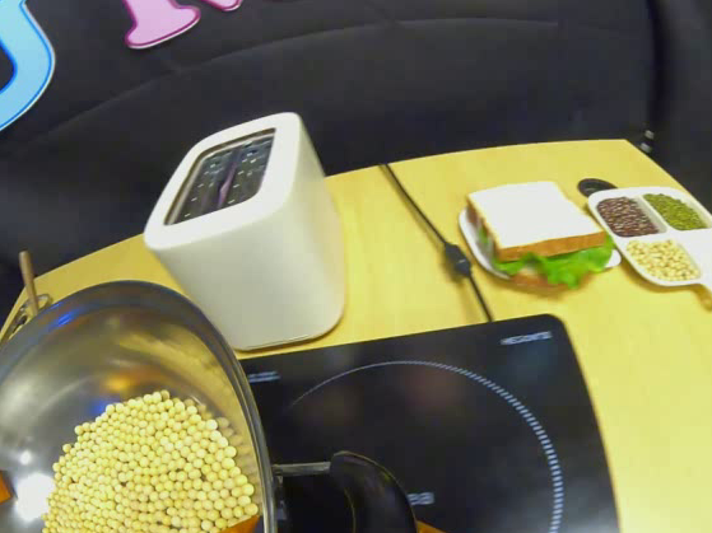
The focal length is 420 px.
Ranking point (661, 247) and the cooktop near (475, 424) by distance from the camera, which comes out farther?
A) the cooktop near (475, 424) B) point (661, 247)
B

depth from camera for point (185, 492)
A) 6.4 inches B) 8.9 inches C) 12.5 inches
A

How far does the camera sit from point (338, 341)?
A) 3.4 inches B) 5.5 inches C) 14.6 inches D) 8.9 inches
C

hey which is further back, point (608, 104) or point (652, 262)
A) point (608, 104) B) point (652, 262)
A

